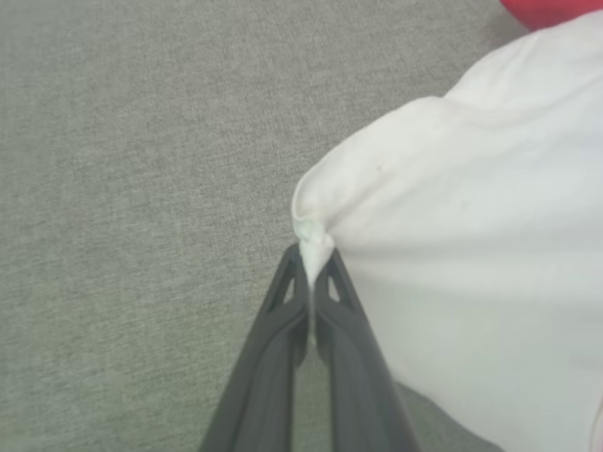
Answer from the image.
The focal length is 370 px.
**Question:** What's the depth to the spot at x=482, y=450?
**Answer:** 0.111 m

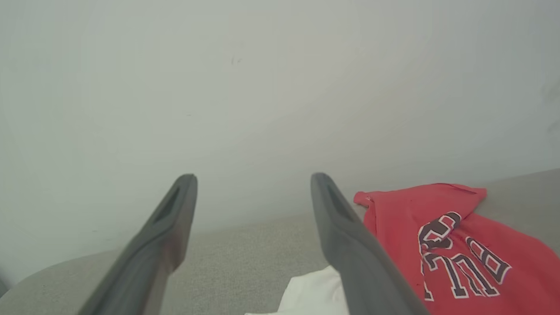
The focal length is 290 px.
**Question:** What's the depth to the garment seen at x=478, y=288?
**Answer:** 0.286 m

